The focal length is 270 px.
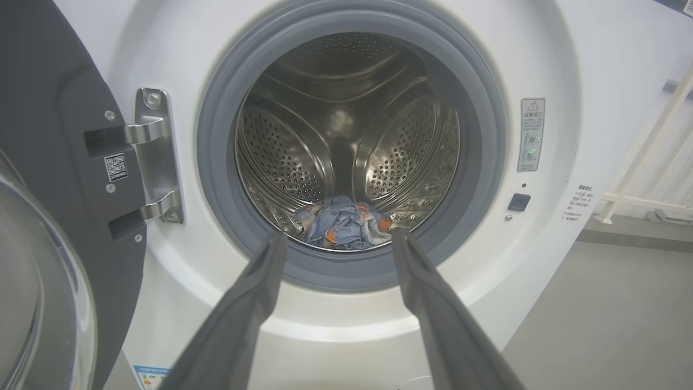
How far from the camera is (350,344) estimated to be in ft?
1.28

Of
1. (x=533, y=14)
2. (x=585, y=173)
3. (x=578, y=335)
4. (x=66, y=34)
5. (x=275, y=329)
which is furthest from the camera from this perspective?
(x=578, y=335)

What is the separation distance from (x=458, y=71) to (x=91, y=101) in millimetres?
299

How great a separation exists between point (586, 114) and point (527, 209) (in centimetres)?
12.0

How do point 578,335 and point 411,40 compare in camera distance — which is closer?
point 411,40

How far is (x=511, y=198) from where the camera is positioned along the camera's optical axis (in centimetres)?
32.0

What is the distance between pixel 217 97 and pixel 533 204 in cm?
37.4

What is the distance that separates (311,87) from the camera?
56.6cm

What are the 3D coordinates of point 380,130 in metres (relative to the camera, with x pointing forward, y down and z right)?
(0.617, -0.184, 0.075)

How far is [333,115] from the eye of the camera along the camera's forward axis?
1.957 ft

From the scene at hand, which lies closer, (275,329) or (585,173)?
(585,173)

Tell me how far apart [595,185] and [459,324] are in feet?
1.18

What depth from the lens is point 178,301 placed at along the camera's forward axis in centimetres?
32.6

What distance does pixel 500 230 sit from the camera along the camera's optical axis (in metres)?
0.34

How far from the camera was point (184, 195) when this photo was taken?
0.28 meters

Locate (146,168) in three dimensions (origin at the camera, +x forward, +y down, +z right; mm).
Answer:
(251, -39, -197)

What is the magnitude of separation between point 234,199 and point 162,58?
14.6 centimetres

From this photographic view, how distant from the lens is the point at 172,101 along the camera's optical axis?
0.24 meters

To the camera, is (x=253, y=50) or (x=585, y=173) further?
(x=585, y=173)

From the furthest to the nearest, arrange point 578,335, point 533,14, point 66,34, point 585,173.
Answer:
point 578,335, point 585,173, point 533,14, point 66,34

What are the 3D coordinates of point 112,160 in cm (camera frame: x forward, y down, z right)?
(19.9, -3.8, -18.6)

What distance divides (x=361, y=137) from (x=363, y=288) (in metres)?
0.38

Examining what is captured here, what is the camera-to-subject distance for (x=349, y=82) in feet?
1.84
